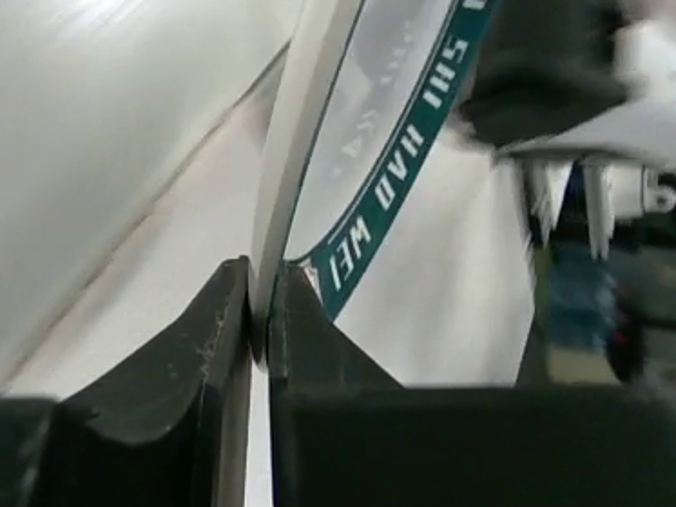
### i need the depth for the spot at pixel (627, 120)
In cm, please.
About 37.7 centimetres

### Determine the distance from the spot at pixel (138, 315) to the spot at pixel (211, 424). In cm, please.
About 24.7 centimetres

### How far from the camera would you say the spot at pixel (211, 424) is? In cm, please.
About 7.4 centimetres

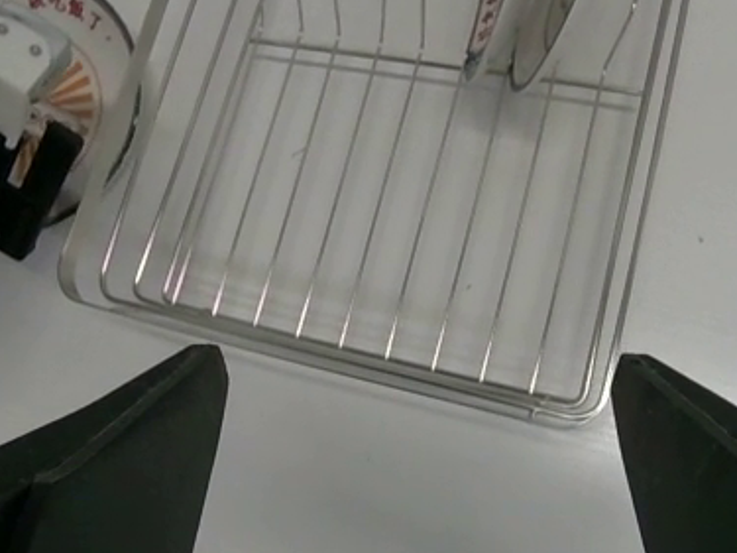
### i need the depth for the spot at pixel (557, 302)
In cm, please.
About 46.8 centimetres

### Determine the distance from the spot at pixel (295, 451) to the spot at pixel (557, 302). In cm, please.
About 18.9 centimetres

### How far from the camera would you say the spot at pixel (295, 451) is? In cm, please.
About 49.5 centimetres

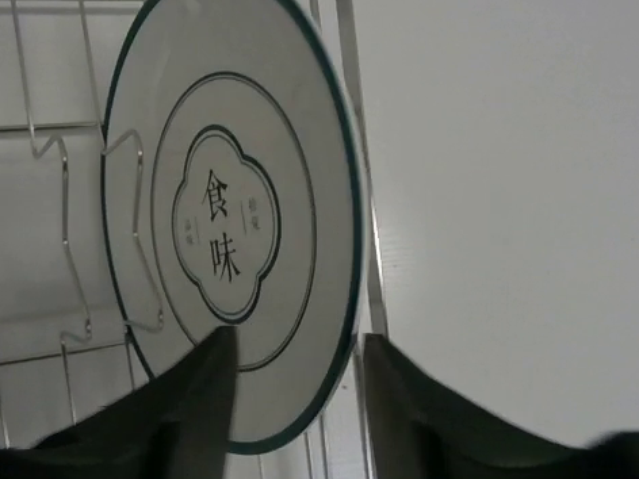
### i need the depth for the spot at pixel (341, 407)
In cm, please.
About 32.5 centimetres

### Determine the distance from the spot at pixel (27, 133) to the spot at pixel (513, 106). In cm, please.
About 30.2 centimetres

### How far from the camera would you say the spot at pixel (475, 107) is? In cm, please.
About 36.1 centimetres

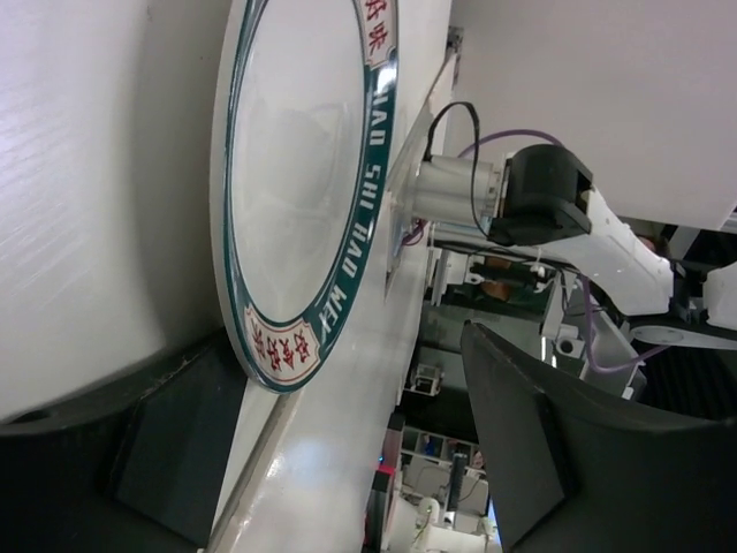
### i need the depth for the spot at pixel (184, 91)
In cm, please.
About 10.2 centimetres

### Determine the distance from the spot at pixel (184, 91) to the spot at pixel (365, 40). In cm, please.
About 12.8 centimetres

### How far from the camera would you say the spot at pixel (681, 151) is? In cm, please.
About 75.2 centimetres

